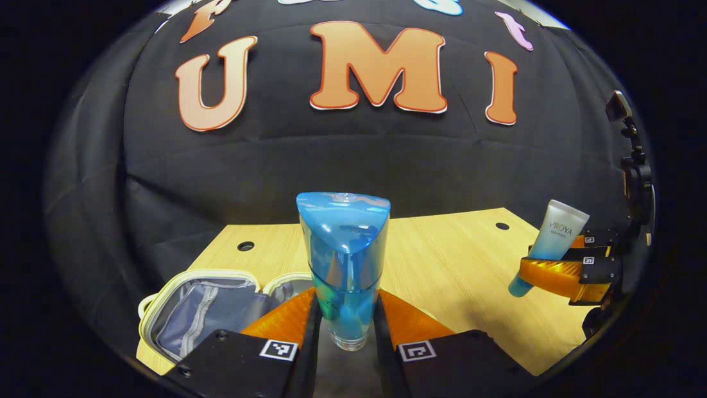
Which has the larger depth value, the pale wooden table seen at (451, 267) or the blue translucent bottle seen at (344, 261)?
The pale wooden table.
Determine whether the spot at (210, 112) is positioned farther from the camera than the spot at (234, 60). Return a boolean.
True
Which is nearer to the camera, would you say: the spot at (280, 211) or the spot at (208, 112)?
The spot at (208, 112).
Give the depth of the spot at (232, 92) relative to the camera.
42.2 cm.
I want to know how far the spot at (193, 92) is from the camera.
39.5 cm.
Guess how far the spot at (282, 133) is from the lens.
51.0 cm.
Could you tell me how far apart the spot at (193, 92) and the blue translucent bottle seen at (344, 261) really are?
70.0 cm.
